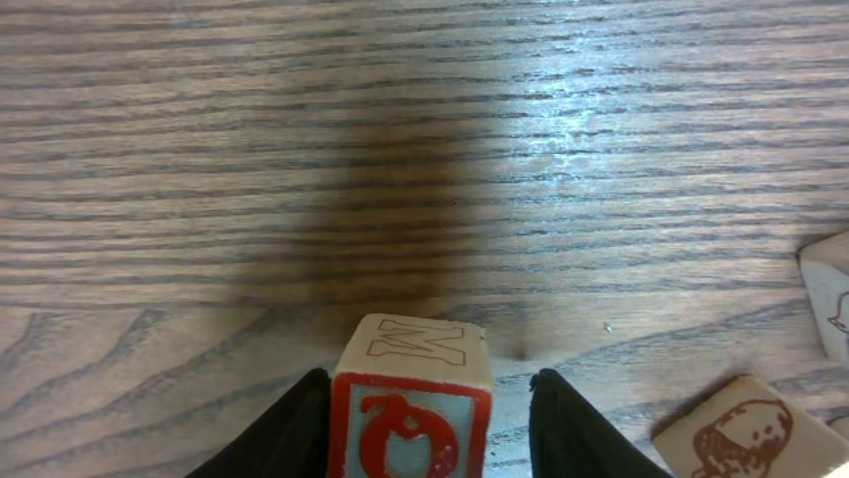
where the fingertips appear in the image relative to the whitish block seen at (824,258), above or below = below
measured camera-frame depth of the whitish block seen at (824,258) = 93 millimetres
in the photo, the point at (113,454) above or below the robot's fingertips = below
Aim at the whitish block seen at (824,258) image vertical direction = up
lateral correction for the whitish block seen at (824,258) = right
